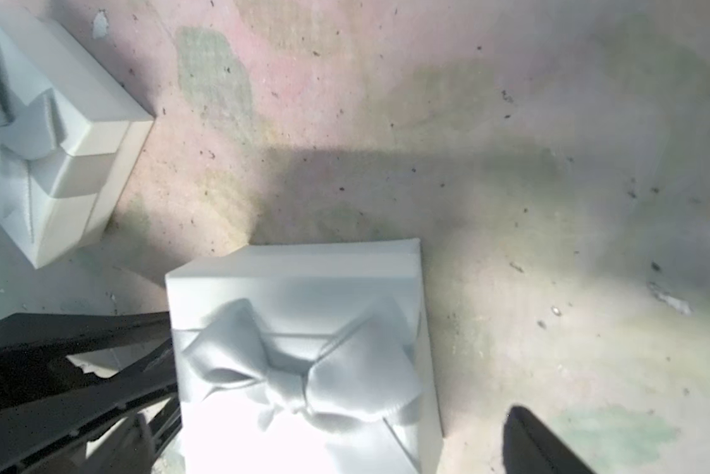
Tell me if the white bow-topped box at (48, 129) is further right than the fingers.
Nope.
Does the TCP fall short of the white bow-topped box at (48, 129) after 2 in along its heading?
Yep.
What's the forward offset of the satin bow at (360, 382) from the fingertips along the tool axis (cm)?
1.3
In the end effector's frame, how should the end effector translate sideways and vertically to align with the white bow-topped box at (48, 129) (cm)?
left: 9.9 and up: 3.5
